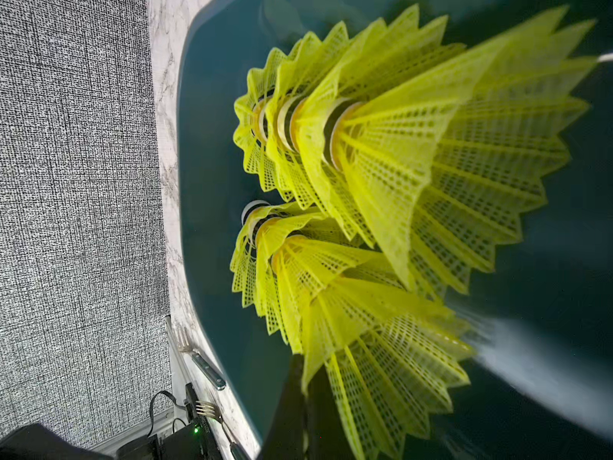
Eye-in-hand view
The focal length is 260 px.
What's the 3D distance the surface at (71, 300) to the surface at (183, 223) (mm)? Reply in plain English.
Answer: The distance from the surface at (71, 300) to the surface at (183, 223) is 598 millimetres.
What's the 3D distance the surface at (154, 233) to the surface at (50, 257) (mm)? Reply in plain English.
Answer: The distance from the surface at (154, 233) to the surface at (50, 257) is 190 millimetres.
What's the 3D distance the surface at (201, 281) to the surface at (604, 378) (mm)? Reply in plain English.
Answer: The distance from the surface at (201, 281) to the surface at (604, 378) is 190 millimetres.
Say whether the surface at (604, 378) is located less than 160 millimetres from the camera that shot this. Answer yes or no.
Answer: yes
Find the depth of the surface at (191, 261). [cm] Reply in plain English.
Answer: The surface at (191, 261) sits 18.2 centimetres from the camera.
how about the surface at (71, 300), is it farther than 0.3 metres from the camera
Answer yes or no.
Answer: yes
